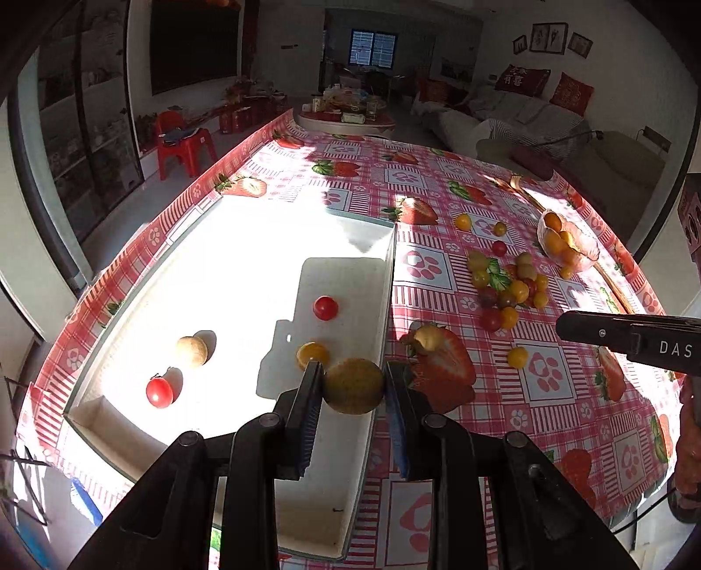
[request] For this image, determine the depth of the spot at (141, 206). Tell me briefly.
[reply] Roughly 128.9 cm.
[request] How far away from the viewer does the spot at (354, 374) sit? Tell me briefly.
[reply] Its depth is about 10.3 cm.
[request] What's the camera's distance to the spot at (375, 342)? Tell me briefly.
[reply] Roughly 20.5 cm.
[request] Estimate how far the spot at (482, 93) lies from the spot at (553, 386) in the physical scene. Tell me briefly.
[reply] About 360.8 cm, straight-line.
